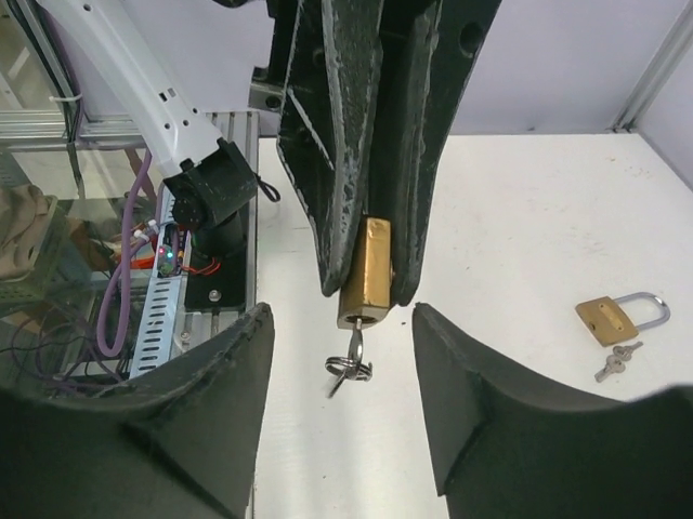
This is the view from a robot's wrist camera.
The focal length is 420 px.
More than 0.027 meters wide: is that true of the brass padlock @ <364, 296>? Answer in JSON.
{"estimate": false}
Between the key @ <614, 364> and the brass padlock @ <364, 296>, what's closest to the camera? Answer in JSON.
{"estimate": "brass padlock"}
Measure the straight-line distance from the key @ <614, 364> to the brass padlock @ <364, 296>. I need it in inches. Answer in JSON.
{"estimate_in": 19.0}
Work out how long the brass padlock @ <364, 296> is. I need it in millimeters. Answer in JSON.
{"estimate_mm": 31}
